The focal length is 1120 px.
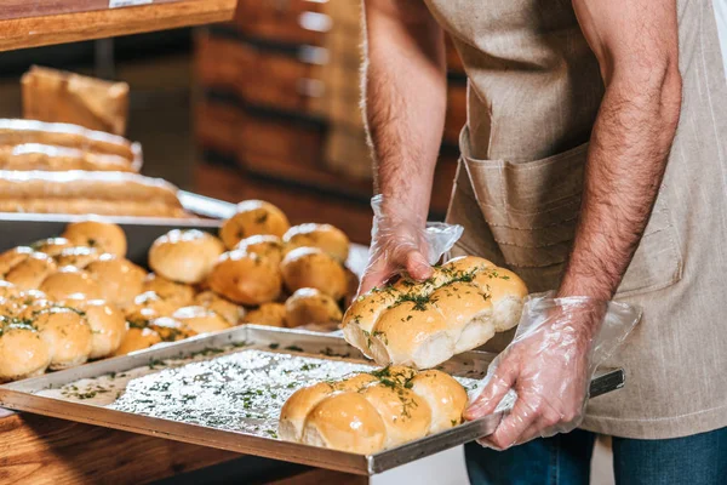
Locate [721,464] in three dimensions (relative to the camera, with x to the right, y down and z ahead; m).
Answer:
(0.71, 0.44, 2.22)

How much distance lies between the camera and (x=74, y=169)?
3750mm

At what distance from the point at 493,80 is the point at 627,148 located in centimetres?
44

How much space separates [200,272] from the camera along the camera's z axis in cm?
301

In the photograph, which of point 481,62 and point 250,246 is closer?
point 481,62

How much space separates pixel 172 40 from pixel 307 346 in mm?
11401

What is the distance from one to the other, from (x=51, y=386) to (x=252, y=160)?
5120mm

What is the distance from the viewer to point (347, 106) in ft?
20.4

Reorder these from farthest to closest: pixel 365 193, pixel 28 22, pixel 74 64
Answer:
pixel 74 64, pixel 365 193, pixel 28 22

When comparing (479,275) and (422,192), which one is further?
(422,192)

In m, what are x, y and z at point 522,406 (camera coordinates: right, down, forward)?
(0.25, 0.25, 1.74)

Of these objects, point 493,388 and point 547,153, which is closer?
point 493,388

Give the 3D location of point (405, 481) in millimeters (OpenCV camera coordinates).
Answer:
(125, 715, 3342)

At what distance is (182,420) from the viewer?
70.7 inches

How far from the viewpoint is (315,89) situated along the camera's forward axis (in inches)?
258

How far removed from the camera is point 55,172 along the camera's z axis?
3588 mm

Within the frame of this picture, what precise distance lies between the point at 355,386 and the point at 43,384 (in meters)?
0.68

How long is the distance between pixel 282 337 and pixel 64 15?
0.79m

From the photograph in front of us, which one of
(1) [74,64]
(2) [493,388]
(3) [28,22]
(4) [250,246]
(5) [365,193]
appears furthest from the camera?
(1) [74,64]

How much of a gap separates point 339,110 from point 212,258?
3.34 m

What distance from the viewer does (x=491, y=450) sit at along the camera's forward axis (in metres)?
2.51

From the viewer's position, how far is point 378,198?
2410mm

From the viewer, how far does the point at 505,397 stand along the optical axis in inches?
71.4
